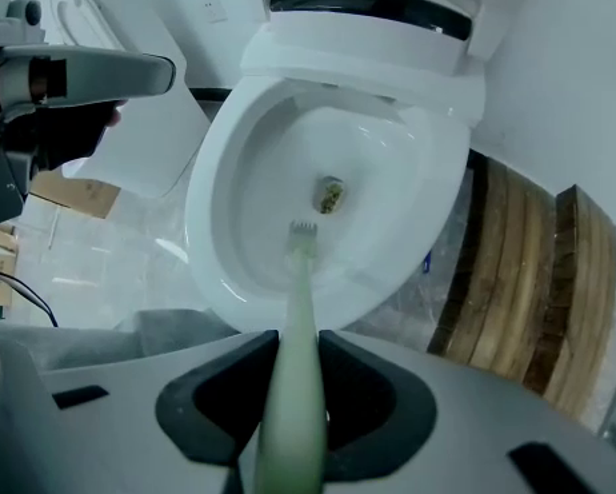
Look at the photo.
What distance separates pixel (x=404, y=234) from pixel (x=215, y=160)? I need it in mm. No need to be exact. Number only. 285
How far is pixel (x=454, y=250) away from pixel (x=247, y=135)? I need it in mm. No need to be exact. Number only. 681
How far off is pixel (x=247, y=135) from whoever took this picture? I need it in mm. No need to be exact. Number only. 310
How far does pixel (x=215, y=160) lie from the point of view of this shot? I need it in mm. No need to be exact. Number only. 272
